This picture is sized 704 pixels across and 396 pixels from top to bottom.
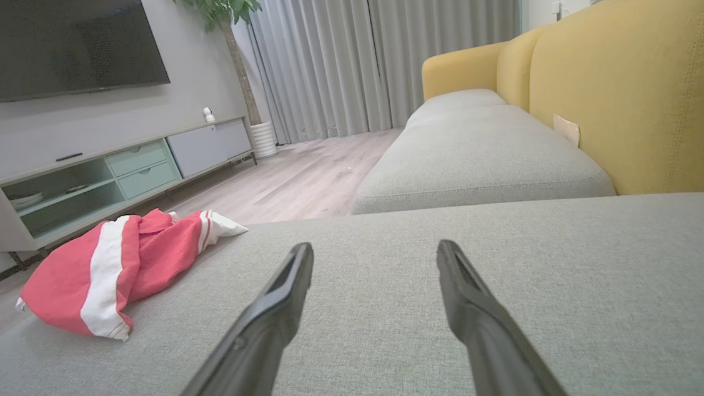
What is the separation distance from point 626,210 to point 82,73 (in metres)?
2.879

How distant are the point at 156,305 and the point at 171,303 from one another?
0.020 meters

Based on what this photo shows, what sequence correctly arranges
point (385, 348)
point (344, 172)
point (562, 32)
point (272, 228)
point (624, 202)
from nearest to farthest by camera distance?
point (385, 348) < point (624, 202) < point (272, 228) < point (562, 32) < point (344, 172)

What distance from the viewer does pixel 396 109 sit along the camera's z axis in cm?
385.5

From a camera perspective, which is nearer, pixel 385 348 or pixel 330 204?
pixel 385 348

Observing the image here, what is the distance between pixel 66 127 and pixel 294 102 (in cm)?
250.1

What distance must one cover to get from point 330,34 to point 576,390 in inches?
162.64

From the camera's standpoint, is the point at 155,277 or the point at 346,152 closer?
the point at 155,277

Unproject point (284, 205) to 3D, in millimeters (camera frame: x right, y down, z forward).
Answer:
(-399, 49, 1860)

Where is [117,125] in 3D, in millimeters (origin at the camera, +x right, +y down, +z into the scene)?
(-1763, -544, 2427)

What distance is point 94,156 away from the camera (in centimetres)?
190.4

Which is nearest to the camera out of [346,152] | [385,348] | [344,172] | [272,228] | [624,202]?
[385,348]

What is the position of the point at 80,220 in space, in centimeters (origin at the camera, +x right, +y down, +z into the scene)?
(-156.4, 13.2, 181.0)

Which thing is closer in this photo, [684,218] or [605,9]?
[684,218]

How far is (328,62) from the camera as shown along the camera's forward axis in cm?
388.0

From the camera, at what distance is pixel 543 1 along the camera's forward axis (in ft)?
7.293

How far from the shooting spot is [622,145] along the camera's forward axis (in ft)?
1.895

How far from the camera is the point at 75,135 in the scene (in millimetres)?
2145

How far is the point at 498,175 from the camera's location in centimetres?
62.8

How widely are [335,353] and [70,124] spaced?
8.891ft

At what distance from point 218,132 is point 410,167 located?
2528 millimetres

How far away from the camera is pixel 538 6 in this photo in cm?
235.9

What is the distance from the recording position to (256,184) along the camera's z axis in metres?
2.546
